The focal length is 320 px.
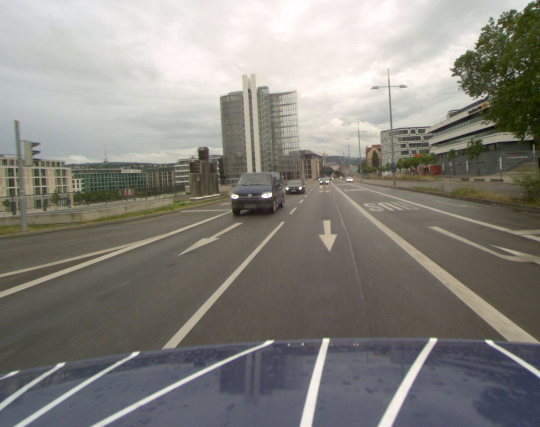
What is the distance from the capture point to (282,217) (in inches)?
559

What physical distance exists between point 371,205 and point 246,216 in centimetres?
961

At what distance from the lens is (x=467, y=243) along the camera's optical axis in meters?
7.71

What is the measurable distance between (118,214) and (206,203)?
7847mm

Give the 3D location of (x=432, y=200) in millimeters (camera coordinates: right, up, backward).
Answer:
(11694, 875, -21047)

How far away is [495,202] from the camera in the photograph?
1357 centimetres

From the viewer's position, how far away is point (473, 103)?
27397mm

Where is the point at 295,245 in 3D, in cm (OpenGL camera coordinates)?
(73, -78, -817)

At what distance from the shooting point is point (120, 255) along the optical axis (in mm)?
8623

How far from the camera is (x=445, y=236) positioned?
29.0 feet

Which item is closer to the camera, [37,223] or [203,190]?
[37,223]

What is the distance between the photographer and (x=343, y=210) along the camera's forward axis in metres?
18.3

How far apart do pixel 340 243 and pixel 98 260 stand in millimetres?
5934

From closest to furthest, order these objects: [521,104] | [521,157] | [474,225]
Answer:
[474,225]
[521,104]
[521,157]

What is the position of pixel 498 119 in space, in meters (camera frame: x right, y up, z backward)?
(21.96, 8.85, -26.28)

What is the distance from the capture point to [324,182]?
6427cm

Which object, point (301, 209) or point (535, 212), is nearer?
point (535, 212)

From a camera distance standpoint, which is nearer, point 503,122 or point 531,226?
point 531,226

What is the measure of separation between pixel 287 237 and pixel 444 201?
47.2ft

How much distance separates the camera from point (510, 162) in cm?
5987

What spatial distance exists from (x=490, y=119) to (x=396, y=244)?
3011cm

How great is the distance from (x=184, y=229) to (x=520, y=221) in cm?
1255

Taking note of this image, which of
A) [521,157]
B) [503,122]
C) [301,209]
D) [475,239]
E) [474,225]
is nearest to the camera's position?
[475,239]
